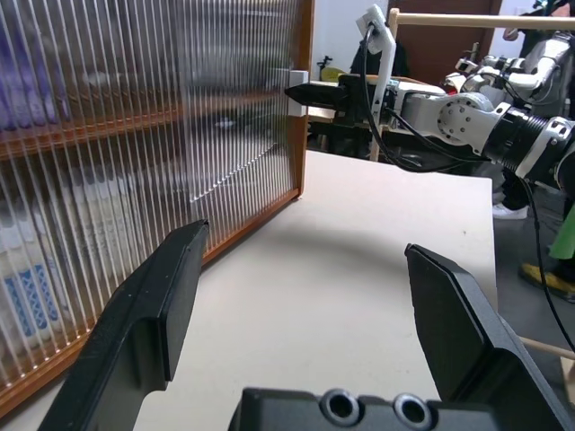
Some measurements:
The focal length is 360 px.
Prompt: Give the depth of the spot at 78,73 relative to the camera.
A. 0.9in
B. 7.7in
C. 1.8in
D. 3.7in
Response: B.

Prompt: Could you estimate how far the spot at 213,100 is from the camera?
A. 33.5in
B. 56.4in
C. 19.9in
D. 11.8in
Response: D.

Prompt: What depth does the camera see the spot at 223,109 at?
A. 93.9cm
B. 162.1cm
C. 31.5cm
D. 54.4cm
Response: C.

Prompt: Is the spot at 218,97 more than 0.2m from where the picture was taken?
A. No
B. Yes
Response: B.

